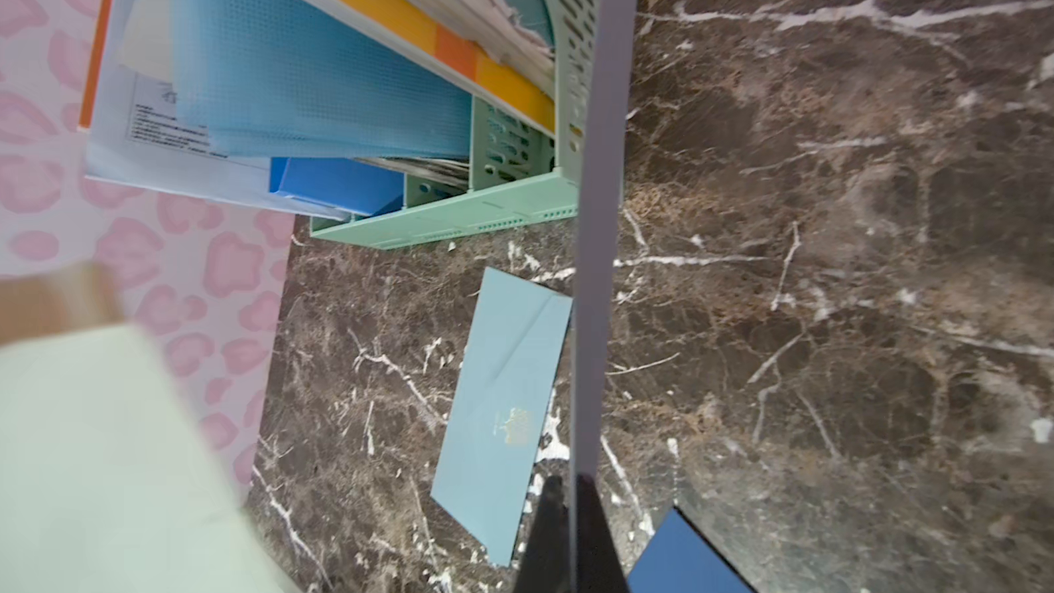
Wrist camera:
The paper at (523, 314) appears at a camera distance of 40.6 cm.
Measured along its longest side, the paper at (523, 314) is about 22.2 cm.
